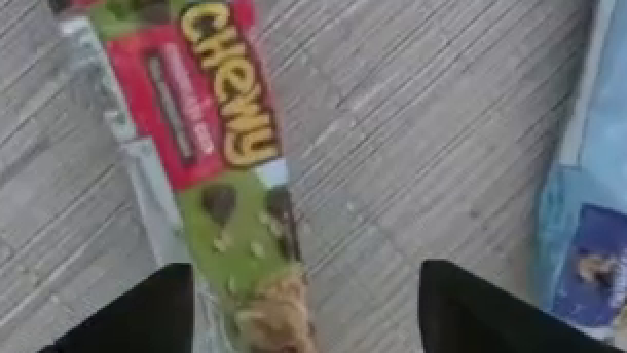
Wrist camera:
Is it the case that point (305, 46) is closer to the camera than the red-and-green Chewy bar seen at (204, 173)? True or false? false
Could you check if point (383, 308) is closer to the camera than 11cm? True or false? false
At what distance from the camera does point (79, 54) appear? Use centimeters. 12.8cm
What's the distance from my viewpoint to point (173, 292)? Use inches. 3.6in
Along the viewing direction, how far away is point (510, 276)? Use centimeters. 19.8cm
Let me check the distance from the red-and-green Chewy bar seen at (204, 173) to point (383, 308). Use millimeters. 76mm
